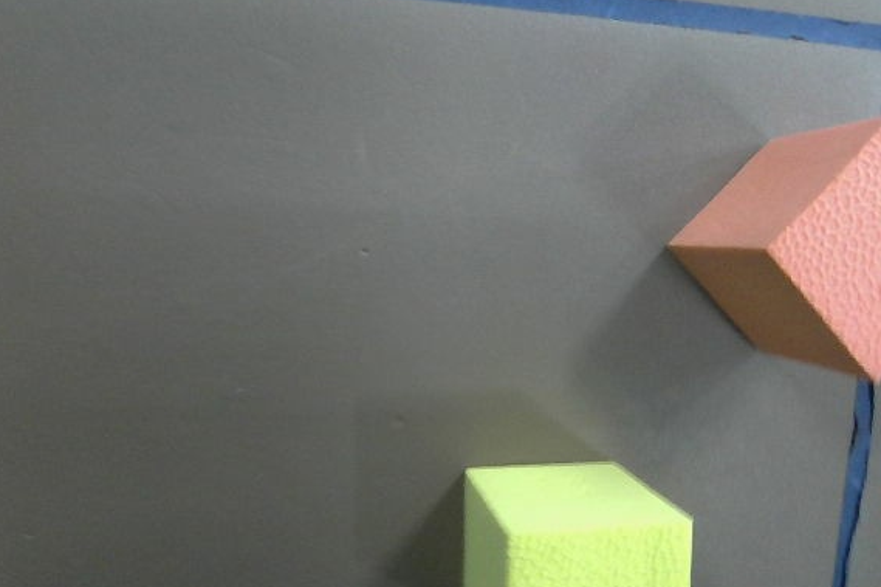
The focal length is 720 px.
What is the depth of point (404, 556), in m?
0.24
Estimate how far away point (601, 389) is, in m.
0.25
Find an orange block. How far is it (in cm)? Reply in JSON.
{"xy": [799, 247], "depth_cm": 19.7}
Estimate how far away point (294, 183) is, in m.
0.23
